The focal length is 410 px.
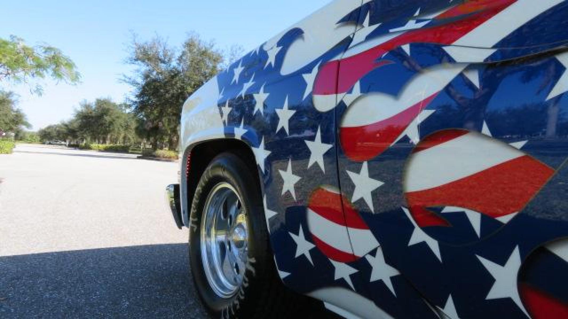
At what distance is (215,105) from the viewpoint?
7.95 ft

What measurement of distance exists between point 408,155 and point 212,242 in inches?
69.6

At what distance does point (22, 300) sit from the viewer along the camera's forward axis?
2676 millimetres

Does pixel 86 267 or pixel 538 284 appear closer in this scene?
pixel 538 284

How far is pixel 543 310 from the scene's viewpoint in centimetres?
91

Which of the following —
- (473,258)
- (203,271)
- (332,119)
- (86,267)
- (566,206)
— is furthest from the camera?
(86,267)

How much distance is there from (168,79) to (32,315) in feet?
99.9

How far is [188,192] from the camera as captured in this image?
9.93 ft

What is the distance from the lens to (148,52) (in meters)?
31.5

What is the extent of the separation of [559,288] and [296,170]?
97 centimetres

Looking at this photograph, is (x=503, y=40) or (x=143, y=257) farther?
(x=143, y=257)

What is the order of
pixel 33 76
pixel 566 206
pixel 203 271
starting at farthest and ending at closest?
pixel 33 76 > pixel 203 271 > pixel 566 206

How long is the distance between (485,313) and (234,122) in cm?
146

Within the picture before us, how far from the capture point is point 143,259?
3.75m

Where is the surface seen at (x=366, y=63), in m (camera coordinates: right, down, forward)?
(0.28, -0.32, 1.38)

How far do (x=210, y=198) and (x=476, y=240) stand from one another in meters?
1.79

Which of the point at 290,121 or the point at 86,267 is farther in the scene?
the point at 86,267

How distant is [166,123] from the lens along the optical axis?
35125mm

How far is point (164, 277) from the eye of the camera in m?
3.23

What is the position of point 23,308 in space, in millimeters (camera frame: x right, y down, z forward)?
(-1623, 927, 2559)

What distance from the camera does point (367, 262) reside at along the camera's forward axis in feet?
4.44

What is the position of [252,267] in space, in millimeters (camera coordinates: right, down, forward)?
(-150, 517, 1962)

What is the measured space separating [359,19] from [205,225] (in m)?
1.67
